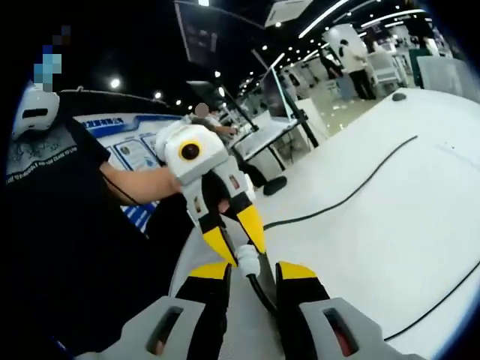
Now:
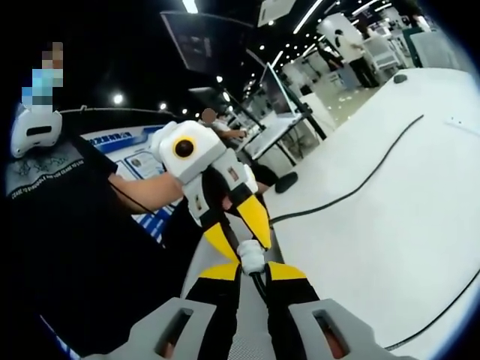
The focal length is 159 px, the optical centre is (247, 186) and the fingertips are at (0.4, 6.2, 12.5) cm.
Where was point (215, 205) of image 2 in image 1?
[213, 208]
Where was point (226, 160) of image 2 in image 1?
[227, 167]
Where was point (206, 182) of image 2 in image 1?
[206, 185]
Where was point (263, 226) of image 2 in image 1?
[259, 232]
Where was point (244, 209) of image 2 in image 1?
[243, 216]
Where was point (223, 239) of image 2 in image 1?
[222, 243]
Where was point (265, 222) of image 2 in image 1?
[261, 229]
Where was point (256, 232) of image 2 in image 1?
[253, 237]
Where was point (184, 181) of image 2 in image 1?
[184, 182]
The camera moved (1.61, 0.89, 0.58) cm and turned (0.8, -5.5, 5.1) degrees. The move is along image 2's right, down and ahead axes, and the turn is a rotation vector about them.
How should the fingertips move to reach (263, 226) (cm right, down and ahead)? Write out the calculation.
Same point in image 1: (259, 232)
Lens distortion: small
With the camera's turn undone = (259, 232) rotated by (-0.8, 5.5, -5.1) degrees = (279, 233)
Parallax in x = 279 - 263 = 16 px
Pixels from centre = 279 - 247 = 32 px
Depth = (focal length · move right - pixels from centre · move ahead) / parallax = (159 · 1.61 - 32 · 0.58) / 16 = (255.99 - 18.56) / 16 = 237.43 / 16 = 14.8 cm
Right of the camera = (x - centre x) · depth / focal length = (263 - 247) · 14.8 / 159 = 1.5 cm
Down from the camera = (y - centre y) · depth / focal length = (226 - 186) · 14.8 / 159 = 3.7 cm
From the fingertips = (right, down, depth) - fingertips = (1.5, 3.7, 14.8) - (0.4, 6.2, 12.5) = (1.1, -2.5, 2.3) cm
Is that point where the fingertips would close? no
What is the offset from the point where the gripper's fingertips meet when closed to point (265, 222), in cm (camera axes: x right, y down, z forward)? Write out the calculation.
Same point in image 1: (261, 229)
Lens distortion: small
With the camera's turn undone = (261, 229) rotated by (-0.8, 5.5, -5.1) degrees = (281, 230)
Parallax in x = 281 - 265 = 16 px
Pixels from centre = 281 - 247 = 34 px
Depth = (focal length · move right - pixels from centre · move ahead) / parallax = (159 · 1.61 - 34 · 0.58) / 16 = (255.99 - 19.72) / 16 = 236.27 / 16 = 14.8 cm
Right of the camera = (x - centre x) · depth / focal length = (265 - 247) · 14.8 / 159 = 1.7 cm
Down from the camera = (y - centre y) · depth / focal length = (222 - 186) · 14.8 / 159 = 3.4 cm
From the fingertips = (right, down, depth) - fingertips = (1.7, 3.4, 14.8) - (0.4, 6.2, 12.5) = (1.3, -2.8, 2.3) cm
Is that point where the fingertips would close? no
